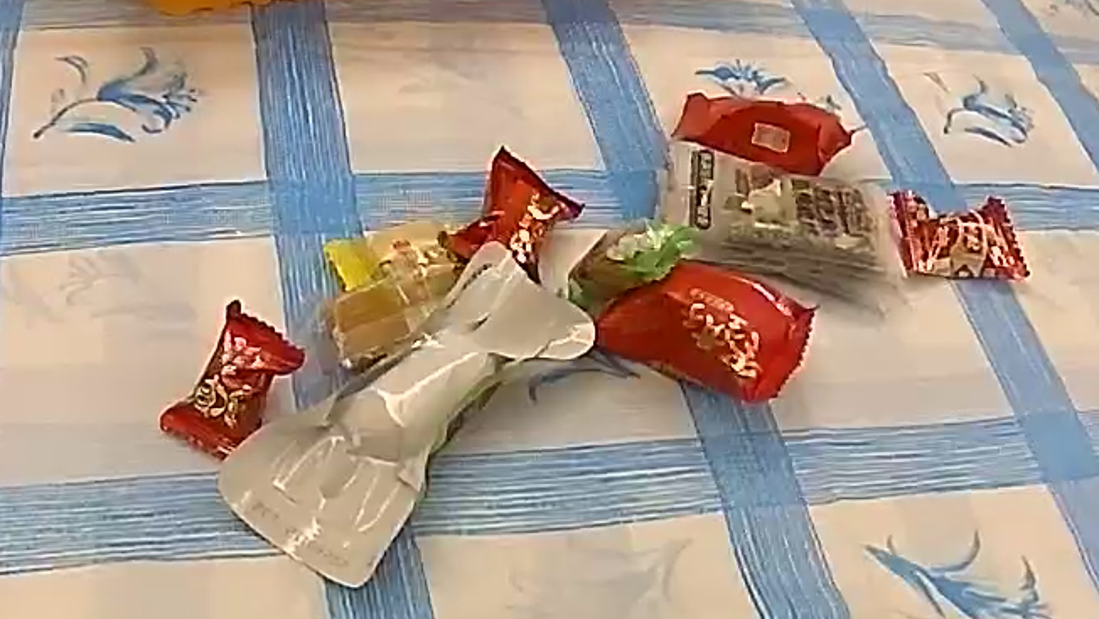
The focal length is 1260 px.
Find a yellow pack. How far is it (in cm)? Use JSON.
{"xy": [393, 296], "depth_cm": 36.9}
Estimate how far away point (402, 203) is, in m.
0.416
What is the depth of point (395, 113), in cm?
44.2
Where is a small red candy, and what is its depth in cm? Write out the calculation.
Location: (228, 400)
Endpoints: (195, 449), (269, 326)
Apparent size = √((269 − 195)² + (449 − 326)²) = 144 px
Physical size ≈ 4.0 cm
Distance = focal length × physical size ÷ apparent size = 1260 × 4.0 ÷ 144 = 35.0 cm
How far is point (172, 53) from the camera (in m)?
0.443
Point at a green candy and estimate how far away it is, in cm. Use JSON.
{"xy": [626, 258], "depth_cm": 37.6}
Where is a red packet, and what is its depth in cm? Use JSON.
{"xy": [708, 331], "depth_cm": 36.8}
